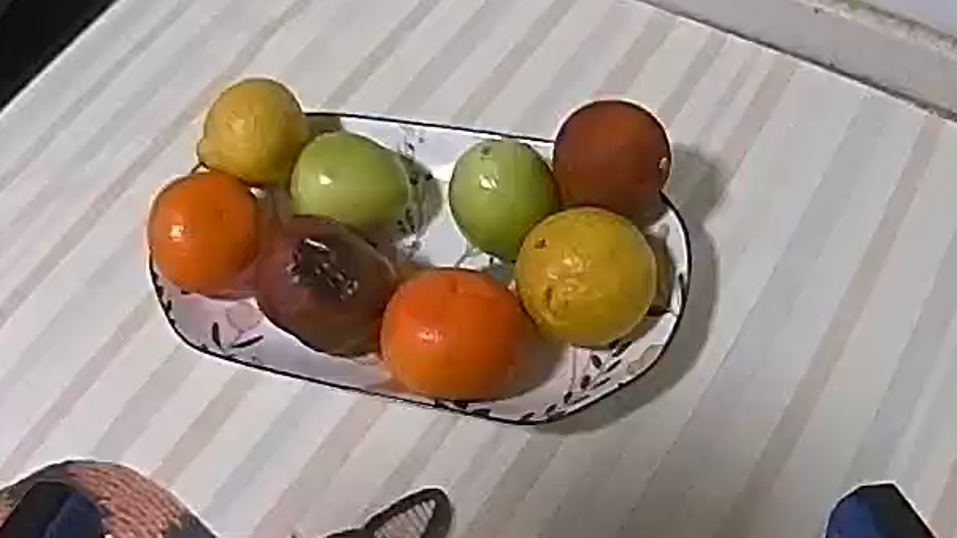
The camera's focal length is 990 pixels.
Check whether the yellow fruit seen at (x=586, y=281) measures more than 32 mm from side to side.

yes

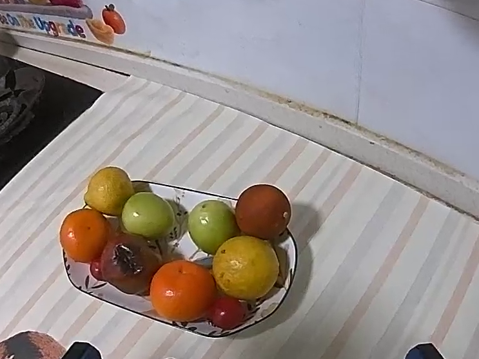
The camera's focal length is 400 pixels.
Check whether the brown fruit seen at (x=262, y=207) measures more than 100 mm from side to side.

no

